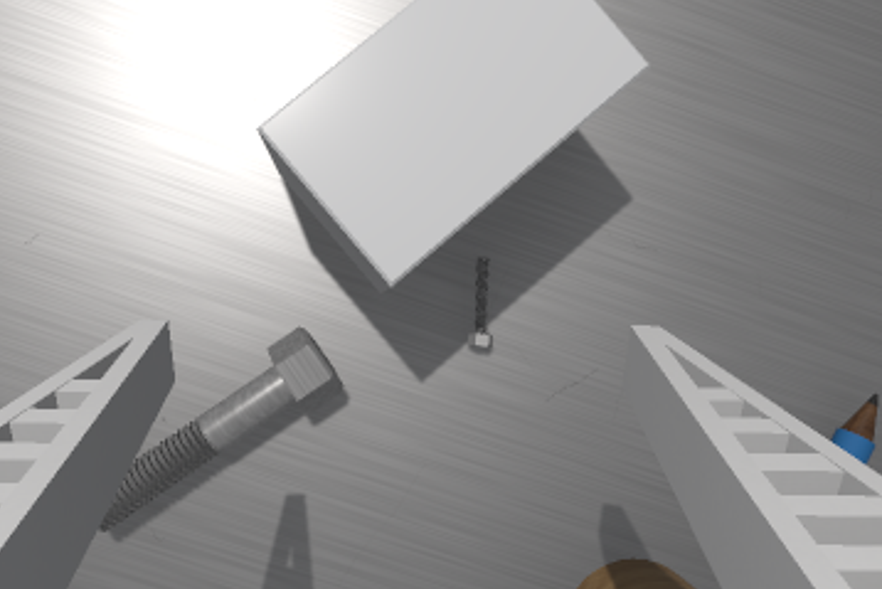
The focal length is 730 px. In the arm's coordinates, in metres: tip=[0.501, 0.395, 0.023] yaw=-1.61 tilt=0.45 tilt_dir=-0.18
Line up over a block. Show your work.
Block: pixel (449, 102)
Where the gripper would land: (375, 334)
Gap right in the image ≈ 0.014 m
Gap up in the image ≈ 0.053 m
Image right, in the arm's axes = (cos(yaw), sin(yaw)) = (cos(-1.61), sin(-1.61)) = (-0.039, -0.999)
Image up, in the arm's axes = (-sin(yaw), cos(yaw)) = (0.999, -0.039)
Move = gap right × image right + gap up × image up = 0.014 × (-0.039, -0.999) + 0.053 × (0.999, -0.039) = (0.052, -0.016) m
Target = tip + move = (0.501, 0.395) + (0.052, -0.016) = (0.553, 0.379) m
Distance to move = √(0.052² + (-0.016)²) = 0.054 m
Already lined up (within 0.02 m)? 0.054 ≥ 0.02, so no
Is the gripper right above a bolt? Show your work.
Bolt: pixel (481, 301)
Where the gripper would land: (375, 334)
Gap right in the image ≈ 0.031 m
Gap up in the image ≈ 0.009 m
Image right, in the arm's axes = (cos(yaw), sin(yaw)) = (cos(-1.61), sin(-1.61)) = (-0.039, -0.999)
Image up, in the arm's axes = (-sin(yaw), cos(yaw)) = (0.999, -0.039)
Move = gap right × image right + gap up × image up = 0.031 × (-0.039, -0.999) + 0.009 × (0.999, -0.039) = (0.008, -0.031) m
Target = tip + move = (0.501, 0.395) + (0.008, -0.031) = (0.509, 0.364) m
Distance to move = √(0.008² + (-0.031)²) = 0.032 m
Lined up (within 0.02 m)? 0.032 ≥ 0.02, so no
